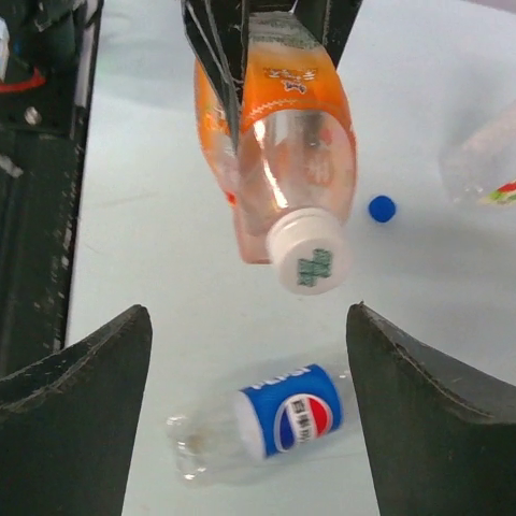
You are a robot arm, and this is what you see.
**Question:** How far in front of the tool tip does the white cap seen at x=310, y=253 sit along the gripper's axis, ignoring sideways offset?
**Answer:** Around 2.7 centimetres.

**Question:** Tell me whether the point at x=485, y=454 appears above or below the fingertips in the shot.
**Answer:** Below.

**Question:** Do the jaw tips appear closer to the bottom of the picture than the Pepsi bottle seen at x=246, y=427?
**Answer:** No.

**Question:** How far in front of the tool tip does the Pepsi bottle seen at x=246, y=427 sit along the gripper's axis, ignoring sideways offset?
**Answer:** Around 4.8 centimetres.

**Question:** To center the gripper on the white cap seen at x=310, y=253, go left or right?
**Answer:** Right.

